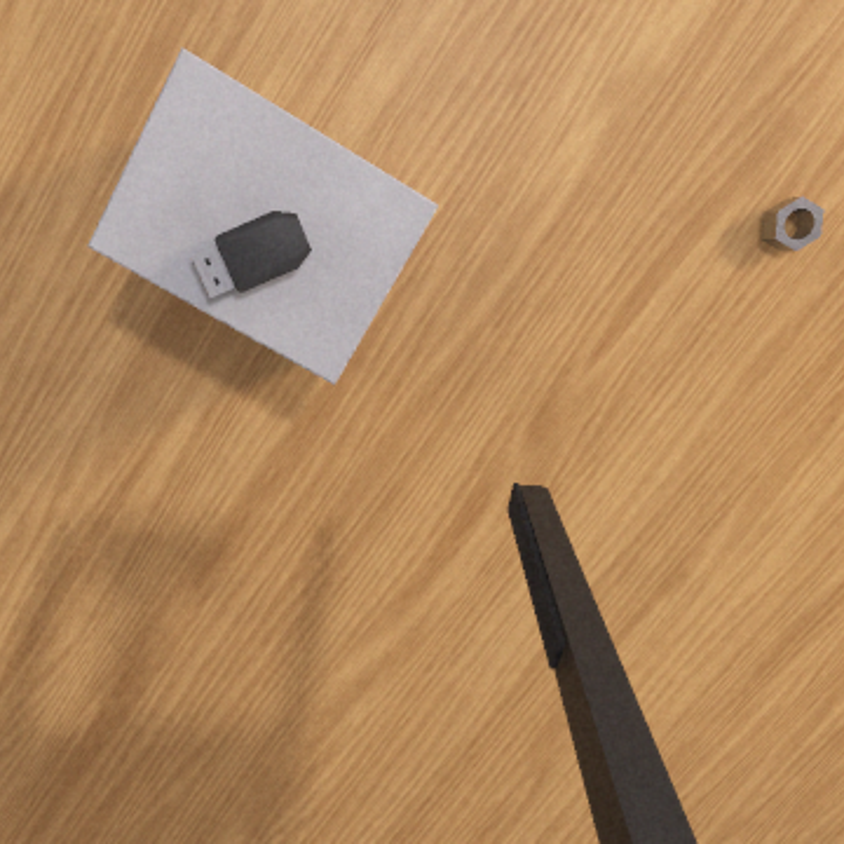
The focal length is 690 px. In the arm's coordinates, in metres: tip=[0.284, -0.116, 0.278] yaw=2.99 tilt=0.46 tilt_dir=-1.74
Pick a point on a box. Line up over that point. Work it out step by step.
Box: at (242, 177)
Going straight down, the gripper lands at: (289, 359)
Error right in the image ≈ -0.007 m
Error up in the image ≈ 0.069 m
Image right, in the arm's axes = (cos(yaw), sin(yaw)) = (cos(2.99), sin(2.99)) = (-0.989, 0.151)
Image up, in the arm's axes = (-sin(yaw), cos(yaw)) = (-0.151, -0.989)
Move = error right × image right + error up × image up = -0.007 × (-0.989, 0.151) + 0.069 × (-0.151, -0.989) = (-0.003, -0.069) m
New position = tip + move = (0.284, -0.116) + (-0.003, -0.069) = (0.281, -0.185) m
Length of the move = √((-0.003)² + (-0.069)²) = 0.069 m
Lined up to begin with (within 0.02 m)? 0.069 ≥ 0.02, so no
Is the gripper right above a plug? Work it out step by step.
Plug: at (252, 254)
Going straight down, the gripper lands at: (289, 359)
Error right in the image ≈ -0.005 m
Error up in the image ≈ 0.046 m
Image right, in the arm's axes = (cos(yaw), sin(yaw)) = (cos(2.99), sin(2.99)) = (-0.989, 0.151)
Image up, in the arm's axes = (-sin(yaw), cos(yaw)) = (-0.151, -0.989)
Move = error right × image right + error up × image up = -0.005 × (-0.989, 0.151) + 0.046 × (-0.151, -0.989) = (-0.002, -0.046) m
New position = tip + move = (0.284, -0.116) + (-0.002, -0.046) = (0.282, -0.162) m
Length of the move = √((-0.002)² + (-0.046)²) = 0.046 m
Lined up (within 0.02 m)? 0.046 ≥ 0.02, so no
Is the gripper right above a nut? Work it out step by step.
Nut: at (805, 228)
Going straight down, the gripper lands at: (289, 359)
Error right in the image ≈ 0.221 m
Error up in the image ≈ 0.055 m
Image right, in the arm's axes = (cos(yaw), sin(yaw)) = (cos(2.99), sin(2.99)) = (-0.989, 0.151)
Image up, in the arm's axes = (-sin(yaw), cos(yaw)) = (-0.151, -0.989)
Move = error right × image right + error up × image up = 0.221 × (-0.989, 0.151) + 0.055 × (-0.151, -0.989) = (-0.227, -0.021) m
New position = tip + move = (0.284, -0.116) + (-0.227, -0.021) = (0.057, -0.137) m
Length of the move = √((-0.227)² + (-0.021)²) = 0.228 m
Lined up (within 0.02 m)? 0.228 ≥ 0.02, so no
